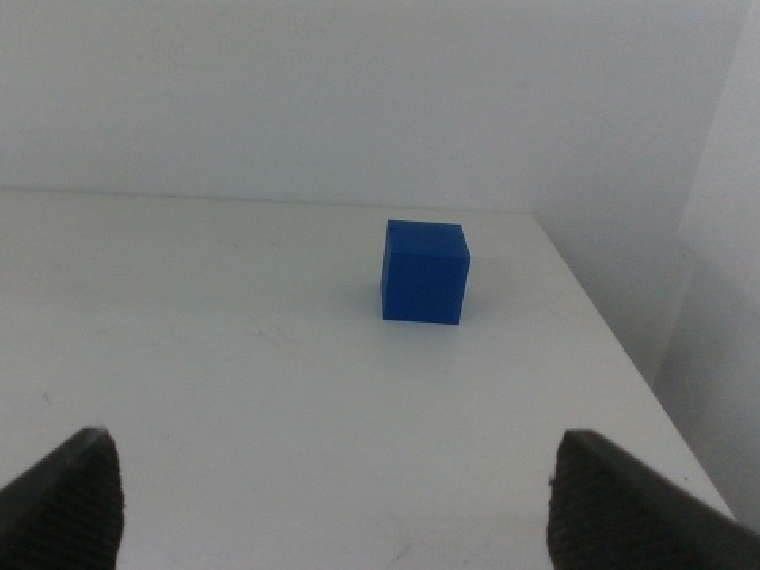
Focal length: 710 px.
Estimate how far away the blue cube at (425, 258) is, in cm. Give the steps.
True size ≈ 7.0 cm
Edge pixels: (421, 322), (429, 221)
Size in pixels = √((429 - 421)² + (322 - 221)²) = 101 px
Depth = focal length × true size / size in pixels = 710 × 7.0 / 101 = 49.2 cm
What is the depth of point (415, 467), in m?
0.347
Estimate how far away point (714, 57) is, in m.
0.580
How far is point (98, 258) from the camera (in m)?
0.536
